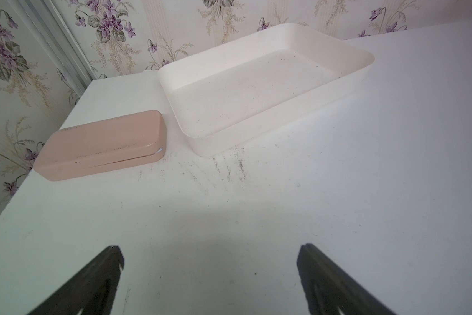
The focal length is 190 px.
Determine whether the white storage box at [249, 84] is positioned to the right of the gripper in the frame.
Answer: Yes.
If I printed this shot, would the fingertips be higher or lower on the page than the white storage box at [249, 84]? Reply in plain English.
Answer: The fingertips are lower in the shot.
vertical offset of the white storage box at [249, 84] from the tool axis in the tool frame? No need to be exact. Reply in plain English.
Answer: For the arm to point straight at the white storage box at [249, 84], its up/down shift in the gripper frame is 35 millimetres up.
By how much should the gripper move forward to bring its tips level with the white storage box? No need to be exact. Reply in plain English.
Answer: Measured along the approach axis, the fingertips are short of the white storage box by 263 millimetres.
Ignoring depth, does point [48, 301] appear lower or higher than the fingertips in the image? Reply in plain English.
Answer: In the image, point [48, 301] appears lower than the fingertips.
